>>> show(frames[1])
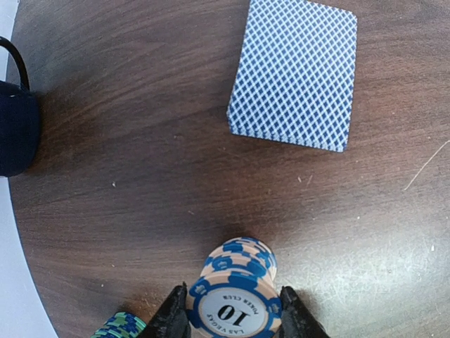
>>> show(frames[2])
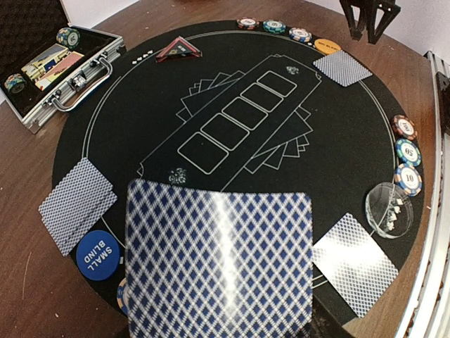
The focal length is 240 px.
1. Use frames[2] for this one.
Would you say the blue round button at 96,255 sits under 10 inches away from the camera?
Yes.
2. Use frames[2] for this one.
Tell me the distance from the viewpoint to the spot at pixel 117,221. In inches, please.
8.2
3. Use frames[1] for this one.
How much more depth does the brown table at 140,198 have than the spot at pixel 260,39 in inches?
1.3
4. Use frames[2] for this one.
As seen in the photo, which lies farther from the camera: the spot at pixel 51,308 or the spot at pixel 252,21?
spot at pixel 252,21
